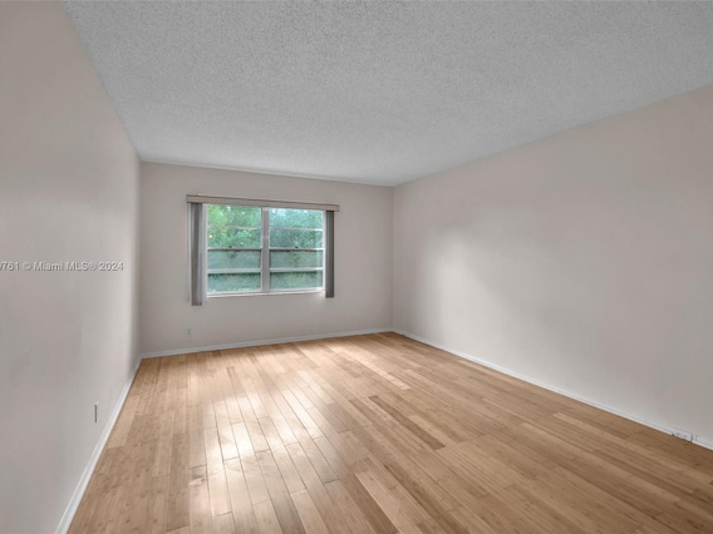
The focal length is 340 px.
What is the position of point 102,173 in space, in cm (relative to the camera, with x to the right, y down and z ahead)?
(-174, -64, 237)

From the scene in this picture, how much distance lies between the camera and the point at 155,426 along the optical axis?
2.68 meters

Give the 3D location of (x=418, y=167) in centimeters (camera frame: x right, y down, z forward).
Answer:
(86, -137, 465)

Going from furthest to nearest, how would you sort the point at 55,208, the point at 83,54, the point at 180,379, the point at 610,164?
the point at 180,379 > the point at 610,164 > the point at 83,54 > the point at 55,208

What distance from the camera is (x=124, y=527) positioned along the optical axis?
167 centimetres

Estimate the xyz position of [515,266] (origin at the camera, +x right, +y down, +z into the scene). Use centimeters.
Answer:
(179, -1, 378)

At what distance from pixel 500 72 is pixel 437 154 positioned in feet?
6.02

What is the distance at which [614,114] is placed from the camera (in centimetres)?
286

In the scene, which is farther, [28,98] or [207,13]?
[207,13]

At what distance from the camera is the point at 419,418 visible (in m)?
2.80

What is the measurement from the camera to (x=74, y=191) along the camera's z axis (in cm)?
184

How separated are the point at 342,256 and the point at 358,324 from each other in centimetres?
120

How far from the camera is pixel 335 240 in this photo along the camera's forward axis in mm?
5552

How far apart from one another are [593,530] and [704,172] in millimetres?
2492

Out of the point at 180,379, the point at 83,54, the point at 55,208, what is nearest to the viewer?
the point at 55,208

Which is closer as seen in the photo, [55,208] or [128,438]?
[55,208]

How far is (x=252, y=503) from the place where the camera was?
6.04 feet

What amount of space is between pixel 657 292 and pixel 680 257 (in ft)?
1.02

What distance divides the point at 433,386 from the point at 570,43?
9.78 ft

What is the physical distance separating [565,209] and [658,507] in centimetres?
241

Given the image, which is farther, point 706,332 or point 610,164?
point 610,164

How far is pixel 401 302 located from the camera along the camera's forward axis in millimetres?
5835

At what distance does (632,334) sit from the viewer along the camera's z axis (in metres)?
2.77
